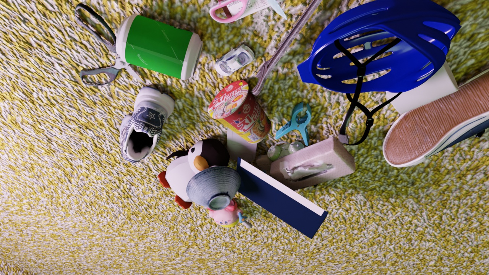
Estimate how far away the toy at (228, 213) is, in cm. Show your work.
Edge pixels: (209, 209), (251, 226)
Actual span ≈ 14.6 cm
Apparent span = √((251 − 209)² + (226 − 209)²) = 45 px
Focal length ≈ 350 px
Depth = focal length × actual span / apparent span = 350 × 14.6 / 45 = 113.6 cm
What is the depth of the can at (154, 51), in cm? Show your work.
Edge pixels: (117, 34), (198, 59)
Actual span ≈ 15.5 cm
Apparent span = √((198 − 117)² + (59 − 34)²) = 85 px
Depth = focal length × actual span / apparent span = 350 × 15.5 / 85 = 63.8 cm
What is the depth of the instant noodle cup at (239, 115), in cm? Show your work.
Edge pixels: (218, 92), (269, 130)
Actual span ≈ 13.3 cm
Apparent span = √((269 − 218)² + (130 − 92)²) = 64 px
Depth = focal length × actual span / apparent span = 350 × 13.3 / 64 = 72.7 cm
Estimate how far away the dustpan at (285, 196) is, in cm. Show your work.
Edge pixels: (236, 169), (322, 223)
Actual span ≈ 26.0 cm
Apparent span = √((322 − 236)² + (223 − 169)²) = 102 px
Depth = focal length × actual span / apparent span = 350 × 26.0 / 102 = 89.2 cm
